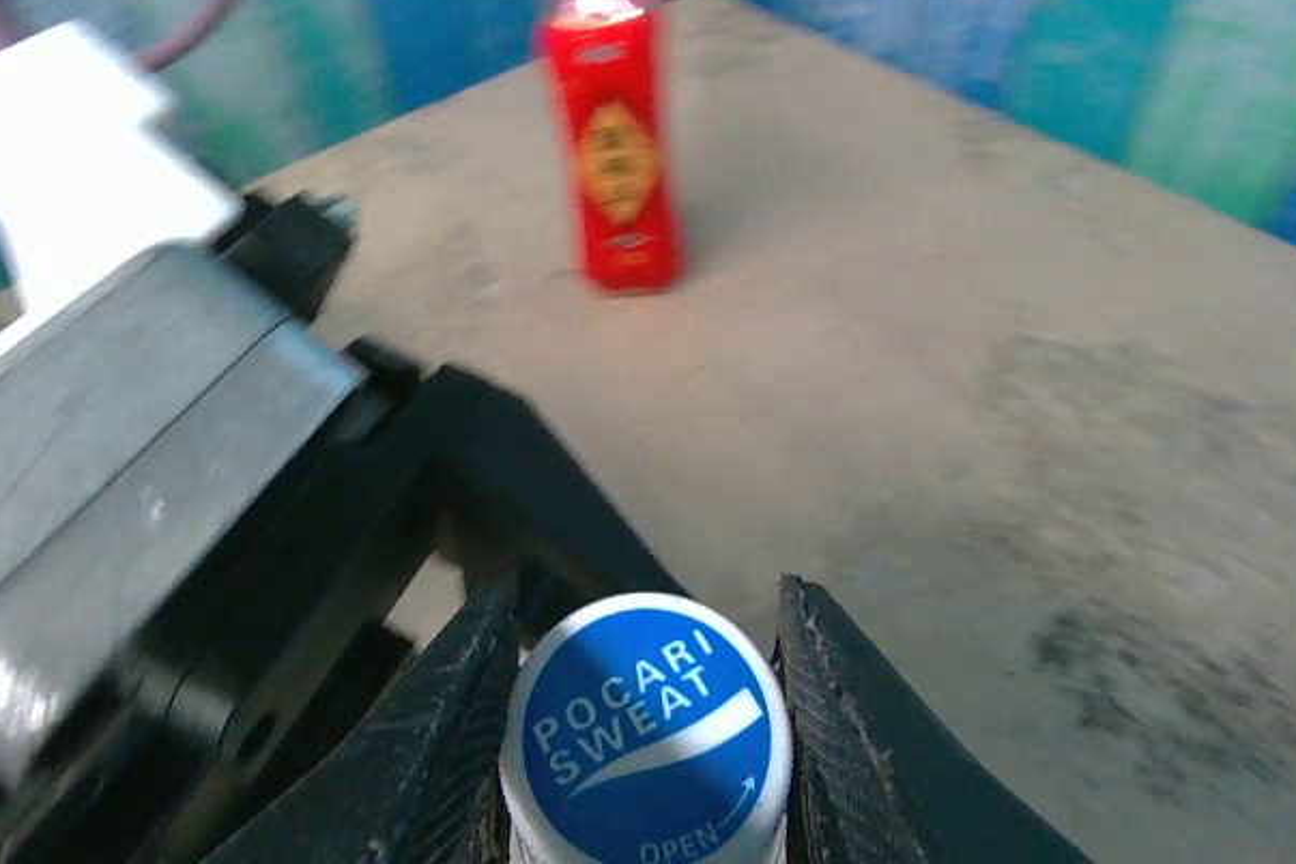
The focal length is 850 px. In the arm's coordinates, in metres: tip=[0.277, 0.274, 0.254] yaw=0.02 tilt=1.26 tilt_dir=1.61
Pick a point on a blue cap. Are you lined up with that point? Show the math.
Blue cap: at (648, 751)
Going straight down, the gripper lands at: (649, 630)
Offset right in the picture: about 0.001 m
Offset up in the picture: about -0.014 m
Picture right, in the arm's axes = (cos(yaw), sin(yaw)) = (cos(0.02), sin(0.02)) = (1.000, 0.020)
Picture up, in the arm's axes = (-sin(yaw), cos(yaw)) = (-0.020, 1.000)
Move = offset right * picture right + offset up * picture up = 0.001 * (1.000, 0.020) + (-0.014) * (-0.020, 1.000) = (0.001, -0.014) m
New position = tip + move = (0.277, 0.274) + (0.001, -0.014) = (0.278, 0.260) m
Length of the move = sqrt(0.001^2 + (-0.014)^2) = 0.014 m
Lined up (within 0.02 m)? 0.014 < 0.02, so yes
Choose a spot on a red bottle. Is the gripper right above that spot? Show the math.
Red bottle: at (600, 31)
Going straight down, the gripper lands at: (649, 630)
Offset right in the picture: about -0.027 m
Offset up in the picture: about 0.330 m
Picture right, in the arm's axes = (cos(yaw), sin(yaw)) = (cos(0.02), sin(0.02)) = (1.000, 0.020)
Picture up, in the arm's axes = (-sin(yaw), cos(yaw)) = (-0.020, 1.000)
Move = offset right * picture right + offset up * picture up = -0.027 * (1.000, 0.020) + 0.330 * (-0.020, 1.000) = (-0.034, 0.329) m
New position = tip + move = (0.277, 0.274) + (-0.034, 0.329) = (0.243, 0.603) m
Length of the move = sqrt((-0.034)^2 + 0.329^2) = 0.331 m
Lined up (within 0.02 m)? 0.331 >= 0.02, so no
